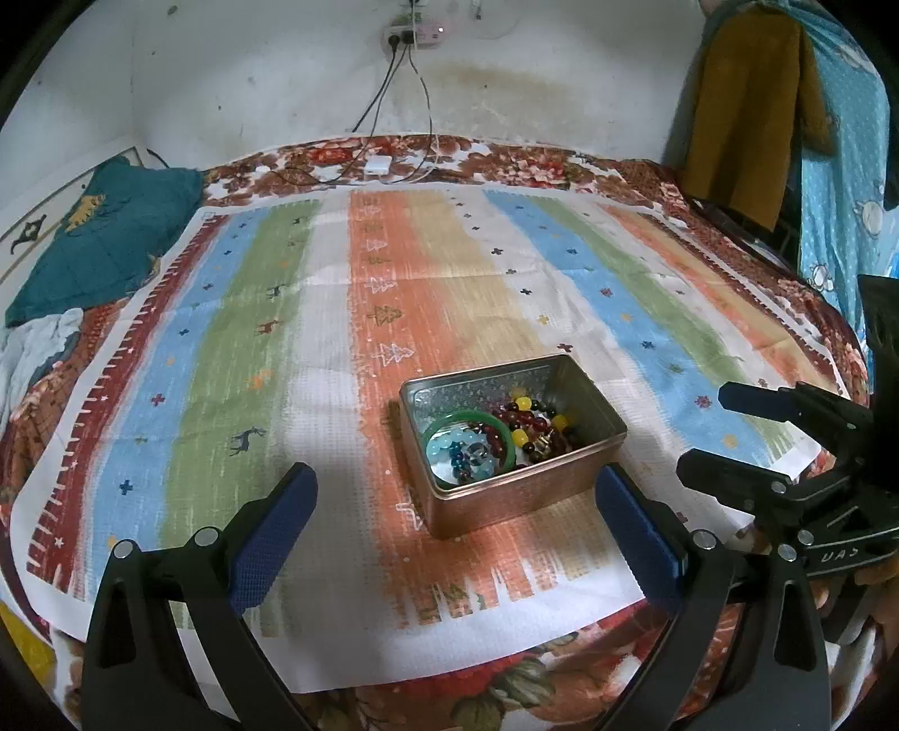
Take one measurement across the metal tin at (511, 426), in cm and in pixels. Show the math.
Actual span ~ 11.4 cm
Endpoints: (501, 364), (527, 513)
Span in the image = sqrt((527 - 501)**2 + (513 - 364)**2) = 151 px
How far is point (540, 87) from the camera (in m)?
0.864
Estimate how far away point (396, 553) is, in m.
0.209
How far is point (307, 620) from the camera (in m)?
0.162
